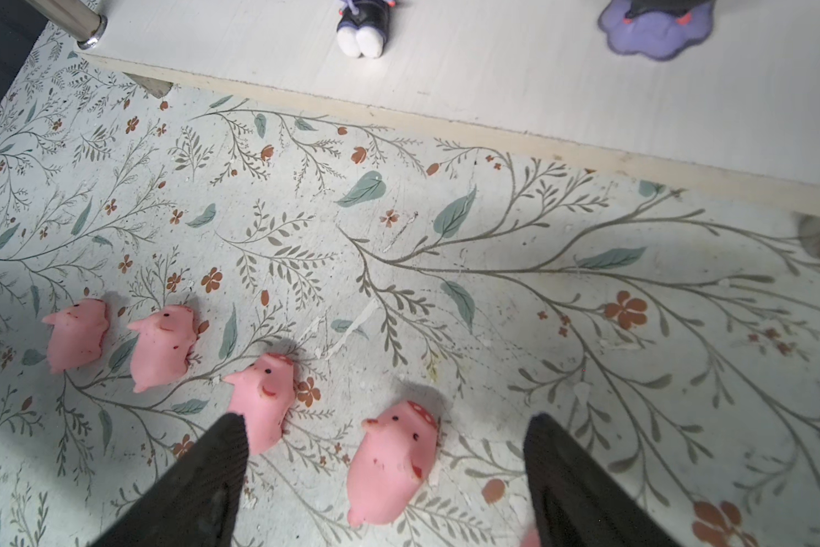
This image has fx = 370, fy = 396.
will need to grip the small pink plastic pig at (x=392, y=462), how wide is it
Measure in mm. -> About 32 millimetres.
